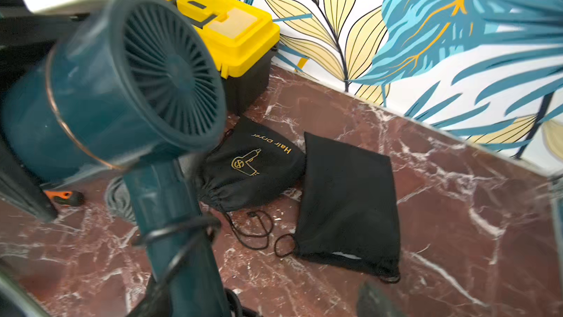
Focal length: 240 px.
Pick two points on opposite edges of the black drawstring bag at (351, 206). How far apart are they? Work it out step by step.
Physical size ≈ 24.6 cm
Endpoints: (335, 265), (367, 150)
Size in pixels = √((367 − 335)² + (265 − 150)²) = 119 px
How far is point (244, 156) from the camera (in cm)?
46.6
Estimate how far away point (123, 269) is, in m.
0.407
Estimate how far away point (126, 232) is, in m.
0.440
